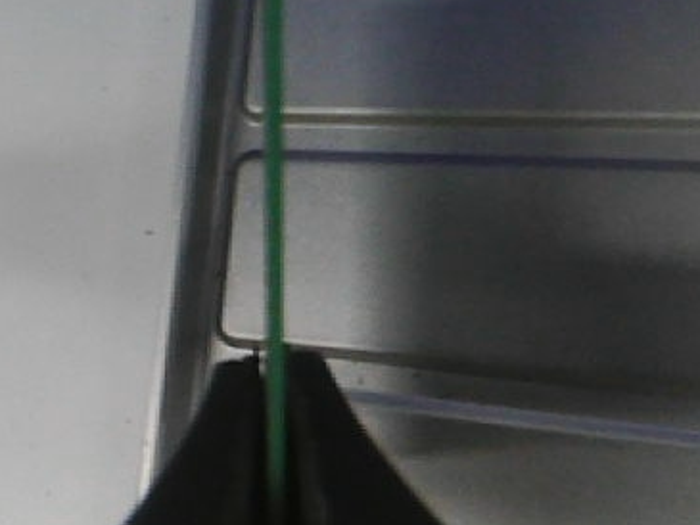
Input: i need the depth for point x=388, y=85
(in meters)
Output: 0.183 m
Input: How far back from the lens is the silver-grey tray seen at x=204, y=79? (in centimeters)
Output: 18.7 cm
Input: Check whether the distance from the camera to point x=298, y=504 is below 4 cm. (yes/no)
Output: no
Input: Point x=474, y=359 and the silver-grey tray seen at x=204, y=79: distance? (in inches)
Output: 3.0 in
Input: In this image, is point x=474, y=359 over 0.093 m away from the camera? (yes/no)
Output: yes
